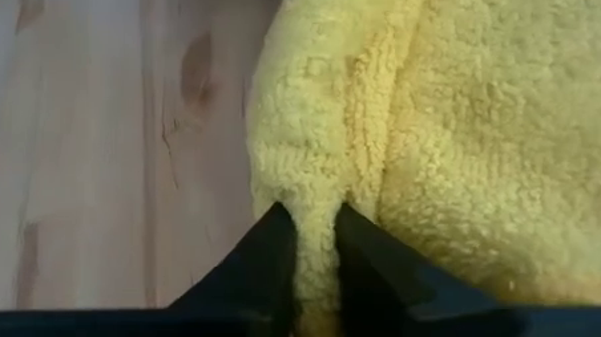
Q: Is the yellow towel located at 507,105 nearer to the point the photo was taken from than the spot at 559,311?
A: no
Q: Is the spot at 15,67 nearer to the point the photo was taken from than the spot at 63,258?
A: no
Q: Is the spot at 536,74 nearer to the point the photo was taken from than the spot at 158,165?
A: yes
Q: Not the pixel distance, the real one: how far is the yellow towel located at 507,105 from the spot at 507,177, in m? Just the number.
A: 0.017
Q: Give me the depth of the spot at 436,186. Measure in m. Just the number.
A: 0.105
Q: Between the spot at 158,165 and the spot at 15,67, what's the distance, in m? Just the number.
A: 0.128
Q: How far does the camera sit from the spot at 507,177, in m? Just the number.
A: 0.103
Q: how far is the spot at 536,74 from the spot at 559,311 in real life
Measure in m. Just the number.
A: 0.082
